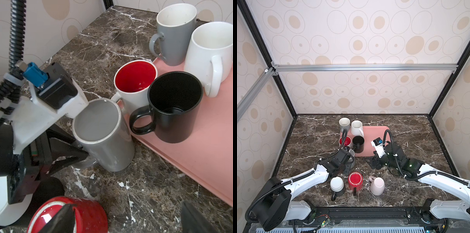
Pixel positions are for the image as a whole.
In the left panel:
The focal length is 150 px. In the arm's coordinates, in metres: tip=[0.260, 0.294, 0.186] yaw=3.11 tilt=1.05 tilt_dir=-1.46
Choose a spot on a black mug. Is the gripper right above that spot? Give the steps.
Black mug: at (175, 108)
Spot straight below the gripper: (151, 219)
Offset right in the picture ≈ 0.070 m
Offset up in the picture ≈ 0.188 m
Picture right, in the arm's axes = (cos(yaw), sin(yaw)) = (cos(3.11), sin(3.11)) = (-1.000, 0.032)
Picture up, in the arm's axes = (-sin(yaw), cos(yaw)) = (-0.032, -1.000)
Move = offset right · picture right + offset up · picture up = 0.070 · (-1.000, 0.032) + 0.188 · (-0.032, -1.000) = (-0.076, -0.186) m
Target = tip + move = (0.260, 0.294) + (-0.076, -0.186) = (0.184, 0.108) m
Length of the move = √((-0.076)² + (-0.186)²) = 0.201 m
Lined up (within 0.02 m)? 0.201 ≥ 0.02, so no
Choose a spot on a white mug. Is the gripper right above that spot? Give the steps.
White mug: at (212, 51)
Spot straight below the gripper: (151, 219)
Offset right in the picture ≈ 0.138 m
Offset up in the picture ≈ 0.234 m
Picture right, in the arm's axes = (cos(yaw), sin(yaw)) = (cos(3.11), sin(3.11)) = (-1.000, 0.032)
Picture up, in the arm's axes = (-sin(yaw), cos(yaw)) = (-0.032, -1.000)
Move = offset right · picture right + offset up · picture up = 0.138 · (-1.000, 0.032) + 0.234 · (-0.032, -1.000) = (-0.145, -0.230) m
Target = tip + move = (0.260, 0.294) + (-0.145, -0.230) = (0.115, 0.064) m
Length of the move = √((-0.145)² + (-0.230)²) = 0.272 m
Lined up (within 0.02 m)? 0.272 ≥ 0.02, so no
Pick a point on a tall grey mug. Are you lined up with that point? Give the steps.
Tall grey mug: at (175, 33)
Spot straight below the gripper: (151, 219)
Offset right in the picture ≈ 0.086 m
Offset up in the picture ≈ 0.303 m
Picture right, in the arm's axes = (cos(yaw), sin(yaw)) = (cos(3.11), sin(3.11)) = (-1.000, 0.032)
Picture up, in the arm's axes = (-sin(yaw), cos(yaw)) = (-0.032, -1.000)
Move = offset right · picture right + offset up · picture up = 0.086 · (-1.000, 0.032) + 0.303 · (-0.032, -1.000) = (-0.096, -0.300) m
Target = tip + move = (0.260, 0.294) + (-0.096, -0.300) = (0.164, -0.006) m
Length of the move = √((-0.096)² + (-0.300)²) = 0.315 m
Lined up (within 0.02 m)? 0.315 ≥ 0.02, so no
